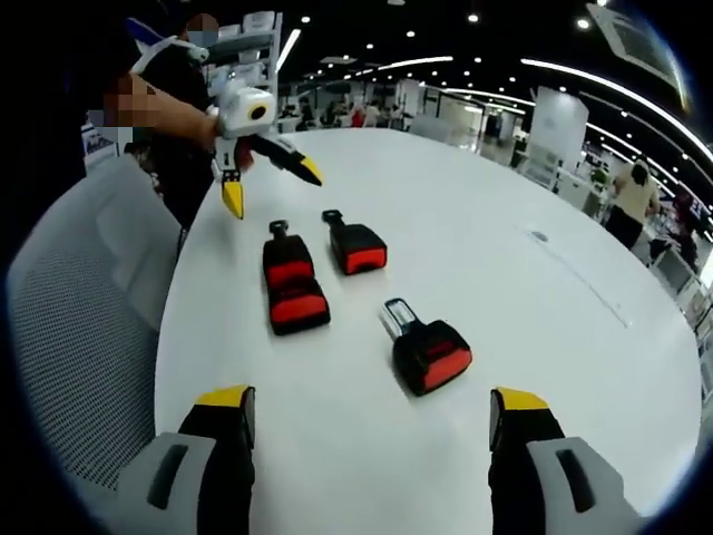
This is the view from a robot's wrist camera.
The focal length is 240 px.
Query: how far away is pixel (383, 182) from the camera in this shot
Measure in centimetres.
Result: I'd estimate 50.6 cm.
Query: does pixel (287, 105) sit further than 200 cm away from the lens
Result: yes
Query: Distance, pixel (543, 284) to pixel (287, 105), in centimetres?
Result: My estimate is 596.3 cm.
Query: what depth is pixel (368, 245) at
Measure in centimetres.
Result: Pixel (368, 245) sits about 25.1 cm away.
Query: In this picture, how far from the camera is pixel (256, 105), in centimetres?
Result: The depth is 22.9 cm.
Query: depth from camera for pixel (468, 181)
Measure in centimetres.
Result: Roughly 58.9 cm.
